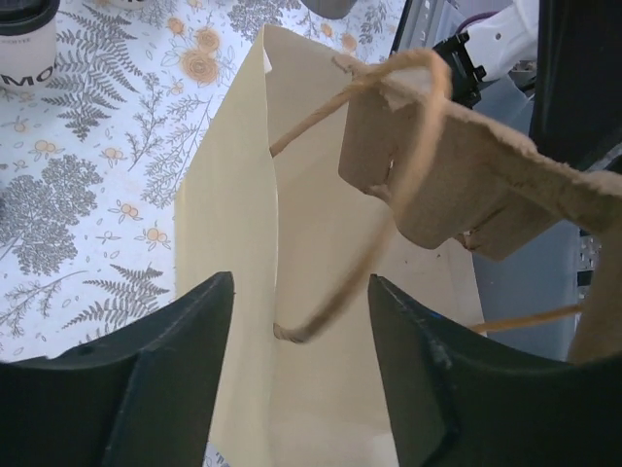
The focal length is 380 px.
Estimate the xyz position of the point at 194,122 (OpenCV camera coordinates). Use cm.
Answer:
(-12.5, -13.2, 43.9)

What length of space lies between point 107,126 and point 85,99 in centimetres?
3.5

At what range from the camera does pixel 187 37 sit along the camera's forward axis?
45.7cm

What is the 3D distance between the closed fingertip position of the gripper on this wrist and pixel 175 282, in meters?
0.278

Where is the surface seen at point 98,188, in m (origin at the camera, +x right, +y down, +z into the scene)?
(-0.205, -0.049, 0.379)

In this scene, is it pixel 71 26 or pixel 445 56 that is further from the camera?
pixel 445 56

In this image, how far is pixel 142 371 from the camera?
68 mm

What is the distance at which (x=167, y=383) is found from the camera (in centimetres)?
8.1

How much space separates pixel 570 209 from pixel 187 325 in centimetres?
9.7

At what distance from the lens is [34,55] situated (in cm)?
31.8

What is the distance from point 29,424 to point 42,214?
376 mm

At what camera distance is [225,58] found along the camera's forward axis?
1.558 ft

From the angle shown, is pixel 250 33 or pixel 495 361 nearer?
pixel 495 361

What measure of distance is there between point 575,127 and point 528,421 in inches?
3.22

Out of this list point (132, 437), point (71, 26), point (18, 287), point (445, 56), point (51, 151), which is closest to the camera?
point (132, 437)

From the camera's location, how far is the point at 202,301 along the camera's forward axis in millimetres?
111

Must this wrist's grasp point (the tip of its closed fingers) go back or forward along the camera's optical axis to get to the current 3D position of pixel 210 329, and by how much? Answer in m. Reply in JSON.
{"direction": "back", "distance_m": 0.033}

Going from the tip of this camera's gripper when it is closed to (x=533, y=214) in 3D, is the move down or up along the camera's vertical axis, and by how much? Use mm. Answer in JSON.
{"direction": "up", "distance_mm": 25}

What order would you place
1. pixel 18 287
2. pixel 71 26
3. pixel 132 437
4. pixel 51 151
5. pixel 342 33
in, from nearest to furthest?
pixel 132 437 → pixel 18 287 → pixel 51 151 → pixel 71 26 → pixel 342 33

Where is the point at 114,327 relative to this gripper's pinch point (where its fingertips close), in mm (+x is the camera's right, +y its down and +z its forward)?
(-179, 68, 211)

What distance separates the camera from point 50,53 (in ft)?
1.104

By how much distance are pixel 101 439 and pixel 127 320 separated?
13.40 inches

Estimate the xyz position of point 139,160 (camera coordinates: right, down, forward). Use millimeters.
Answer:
(-174, -82, 402)

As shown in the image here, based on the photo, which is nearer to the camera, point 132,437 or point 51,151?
point 132,437

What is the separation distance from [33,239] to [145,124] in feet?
0.528

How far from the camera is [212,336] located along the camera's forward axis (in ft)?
0.385

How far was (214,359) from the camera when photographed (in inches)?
4.76
